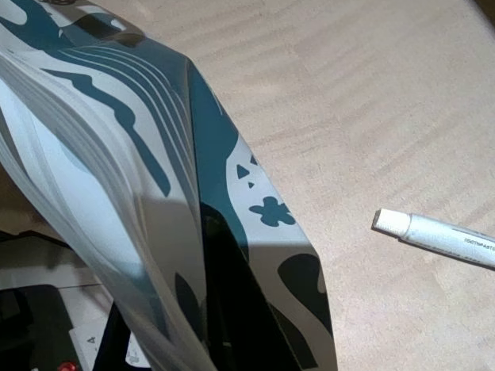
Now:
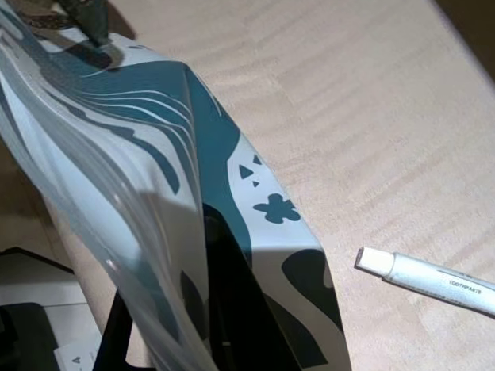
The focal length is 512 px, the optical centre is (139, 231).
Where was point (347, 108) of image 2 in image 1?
[363, 75]
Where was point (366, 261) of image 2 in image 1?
[383, 223]
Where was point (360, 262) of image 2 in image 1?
[377, 224]
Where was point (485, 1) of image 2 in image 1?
out of view
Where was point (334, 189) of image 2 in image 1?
[351, 154]
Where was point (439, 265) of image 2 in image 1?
[455, 225]
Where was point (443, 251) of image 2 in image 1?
[458, 212]
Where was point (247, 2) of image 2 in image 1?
out of view
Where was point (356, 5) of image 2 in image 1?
out of view
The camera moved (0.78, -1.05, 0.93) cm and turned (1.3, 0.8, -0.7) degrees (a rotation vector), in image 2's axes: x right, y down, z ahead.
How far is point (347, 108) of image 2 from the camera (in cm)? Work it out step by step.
Same point in image 1: (363, 75)
Lens distortion: small
With the camera's turn undone = (363, 75) rotated by (-1.3, -0.8, 0.7) degrees = (355, 91)
Shift in y = 91 - 108 = -17 px
Pixels from centre = 91 - 231 = -140 px
Depth = (focal length · move down - pixels from centre · move ahead) / shift = (512 · (-1.05) - (-140) · 0.93) / (-17) = (-537.6 - (-130.2)) / (-17) = -407.4 / (-17) = 24.0 cm
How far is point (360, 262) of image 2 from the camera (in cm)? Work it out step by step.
Same point in image 1: (377, 224)
Lens distortion: small
With the camera's turn undone = (377, 224) rotated by (-1.3, -0.8, 0.7) degrees = (368, 238)
Shift in y = 238 - 262 = -24 px
Pixels from centre = 238 - 231 = 7 px
Depth = (focal length · move down - pixels from centre · move ahead) / shift = (512 · (-1.05) - 7 · 0.93) / (-24) = (-537.6 - 6.51) / (-24) = -544.11 / (-24) = 22.7 cm
